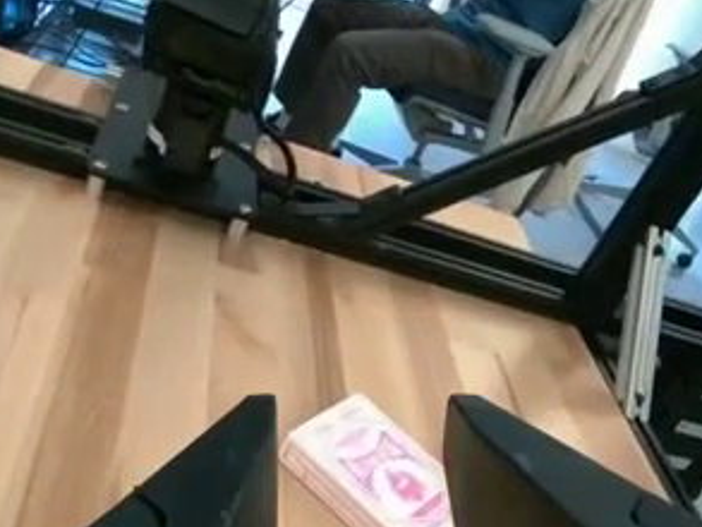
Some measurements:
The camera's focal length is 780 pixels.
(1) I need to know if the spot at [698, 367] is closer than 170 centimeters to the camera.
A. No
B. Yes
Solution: B. Yes
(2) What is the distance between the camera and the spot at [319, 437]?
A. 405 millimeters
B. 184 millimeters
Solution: A. 405 millimeters
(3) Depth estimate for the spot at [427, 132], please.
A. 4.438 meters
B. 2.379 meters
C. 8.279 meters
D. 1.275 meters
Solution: B. 2.379 meters
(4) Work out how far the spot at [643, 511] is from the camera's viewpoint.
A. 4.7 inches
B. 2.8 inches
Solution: B. 2.8 inches
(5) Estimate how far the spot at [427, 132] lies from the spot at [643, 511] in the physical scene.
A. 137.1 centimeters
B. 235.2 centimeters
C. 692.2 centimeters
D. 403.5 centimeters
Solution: B. 235.2 centimeters
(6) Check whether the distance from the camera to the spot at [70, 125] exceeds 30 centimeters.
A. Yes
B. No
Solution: A. Yes
